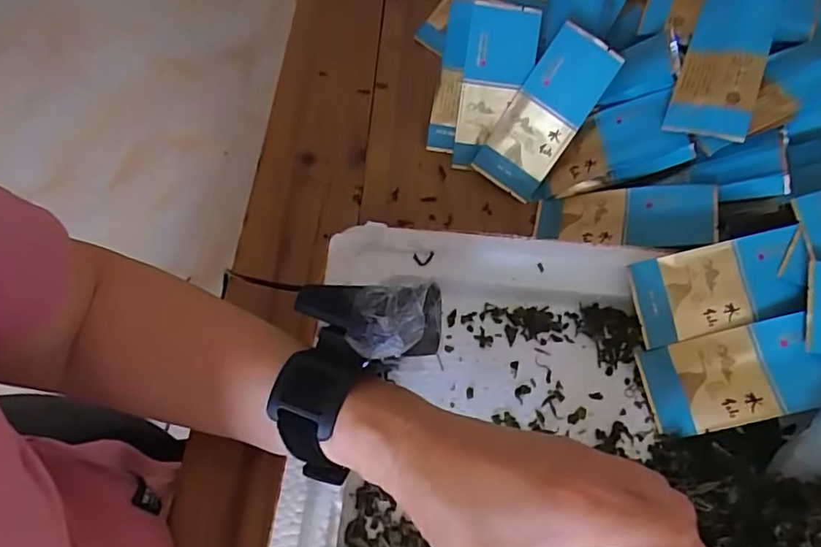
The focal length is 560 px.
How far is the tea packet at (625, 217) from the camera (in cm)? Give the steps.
Endpoints: (536, 216), (718, 216)
True span ≈ 13.4 cm
Apparent span = 718 - 536 = 182 px
Depth = focal length * true span / apparent span = 560 * 13.4 / 182 = 41.2 cm
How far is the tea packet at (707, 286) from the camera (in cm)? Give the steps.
Endpoints: (635, 308), (808, 265)
True span ≈ 11.2 cm
Apparent span = sqrt((808 - 635)^2 + (308 - 265)^2) = 178 px
Depth = focal length * true span / apparent span = 560 * 11.2 / 178 = 35.2 cm
